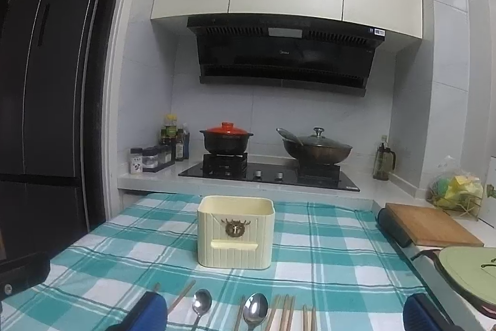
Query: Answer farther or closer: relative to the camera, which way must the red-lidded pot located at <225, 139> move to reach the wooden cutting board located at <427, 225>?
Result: closer
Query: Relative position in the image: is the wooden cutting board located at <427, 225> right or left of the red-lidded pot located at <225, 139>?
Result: right
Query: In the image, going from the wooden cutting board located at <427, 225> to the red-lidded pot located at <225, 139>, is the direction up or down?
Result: up
